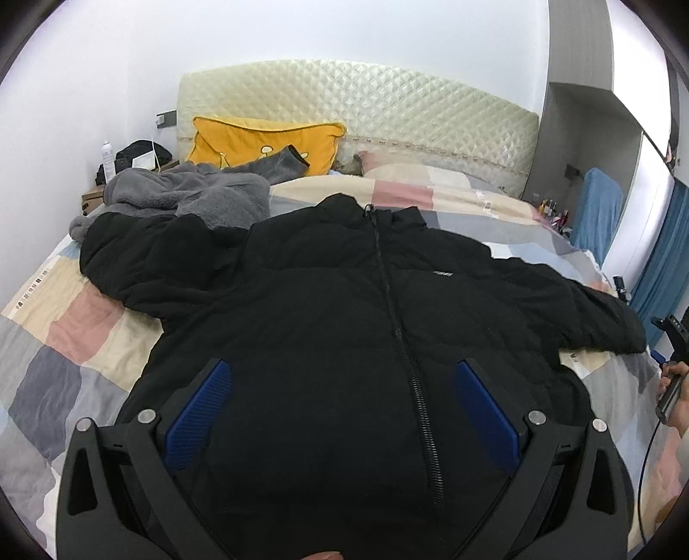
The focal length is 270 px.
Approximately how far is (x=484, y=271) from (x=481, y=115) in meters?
0.931

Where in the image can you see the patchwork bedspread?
[69,344]

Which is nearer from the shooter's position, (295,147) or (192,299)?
(192,299)

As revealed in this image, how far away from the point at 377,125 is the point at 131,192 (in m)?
0.923

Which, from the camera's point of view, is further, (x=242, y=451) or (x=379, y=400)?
(x=379, y=400)

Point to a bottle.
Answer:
(105,157)

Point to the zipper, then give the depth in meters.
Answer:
[400, 340], 0.265 meters

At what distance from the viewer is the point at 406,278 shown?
1.209 ft

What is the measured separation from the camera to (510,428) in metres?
0.062

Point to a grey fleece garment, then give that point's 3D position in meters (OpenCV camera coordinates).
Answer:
(190, 194), at (-0.331, -0.195, 0.485)

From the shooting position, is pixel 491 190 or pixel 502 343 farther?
pixel 491 190

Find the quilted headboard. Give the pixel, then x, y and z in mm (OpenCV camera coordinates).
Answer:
[365, 108], at (97, -714, 907)

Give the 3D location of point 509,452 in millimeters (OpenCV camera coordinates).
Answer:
(52, 52, 57)

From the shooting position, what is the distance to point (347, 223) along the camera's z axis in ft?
1.482

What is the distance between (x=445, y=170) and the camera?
0.874 meters

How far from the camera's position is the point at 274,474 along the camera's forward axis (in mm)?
149

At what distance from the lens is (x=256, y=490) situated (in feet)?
0.455

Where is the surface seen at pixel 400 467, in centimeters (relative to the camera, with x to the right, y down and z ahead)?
(4.2, 13.1, 15.1)

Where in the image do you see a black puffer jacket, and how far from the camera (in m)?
(327, 293), 0.333 m

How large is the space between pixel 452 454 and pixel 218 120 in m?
1.182

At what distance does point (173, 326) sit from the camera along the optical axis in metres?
0.275

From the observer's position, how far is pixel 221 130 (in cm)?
83.5

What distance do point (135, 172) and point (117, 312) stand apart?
1.587 ft
